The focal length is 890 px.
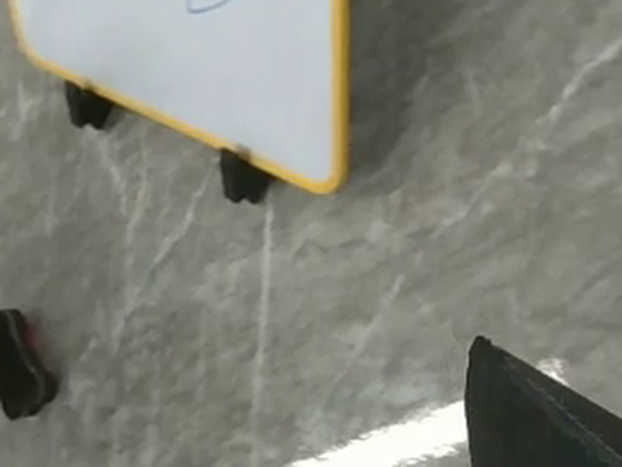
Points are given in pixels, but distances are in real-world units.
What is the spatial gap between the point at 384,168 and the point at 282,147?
2.16 inches

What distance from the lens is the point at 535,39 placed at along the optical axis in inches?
17.44

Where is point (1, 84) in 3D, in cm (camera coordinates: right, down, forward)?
(-23.6, -11.4, 66.1)

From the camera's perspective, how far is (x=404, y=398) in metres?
0.441

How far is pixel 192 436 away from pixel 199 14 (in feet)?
0.771

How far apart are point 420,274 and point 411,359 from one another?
0.141 ft

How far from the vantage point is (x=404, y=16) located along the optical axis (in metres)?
0.484

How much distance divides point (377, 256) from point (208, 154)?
5.33 inches

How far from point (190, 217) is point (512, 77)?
0.206m

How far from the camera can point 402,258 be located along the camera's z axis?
0.457 metres

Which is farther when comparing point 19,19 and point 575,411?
point 19,19

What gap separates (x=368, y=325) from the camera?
1.507 feet

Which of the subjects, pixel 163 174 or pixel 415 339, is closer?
pixel 415 339

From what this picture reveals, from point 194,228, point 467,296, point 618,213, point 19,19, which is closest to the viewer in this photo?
point 618,213

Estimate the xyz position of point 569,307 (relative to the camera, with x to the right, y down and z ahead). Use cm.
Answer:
(11.6, 3.4, 40.9)

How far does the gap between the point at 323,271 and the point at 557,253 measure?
0.124 metres

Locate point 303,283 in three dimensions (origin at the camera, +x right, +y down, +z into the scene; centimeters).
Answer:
(-0.5, 2.7, 48.5)

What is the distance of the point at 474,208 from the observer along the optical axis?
44.2cm

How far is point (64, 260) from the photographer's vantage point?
0.588 m

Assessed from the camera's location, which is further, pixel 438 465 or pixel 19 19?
pixel 19 19

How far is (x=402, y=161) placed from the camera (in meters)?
0.468

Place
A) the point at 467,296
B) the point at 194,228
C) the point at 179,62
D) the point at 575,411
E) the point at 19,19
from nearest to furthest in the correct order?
the point at 575,411, the point at 467,296, the point at 179,62, the point at 194,228, the point at 19,19

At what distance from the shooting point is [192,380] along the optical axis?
0.512 meters
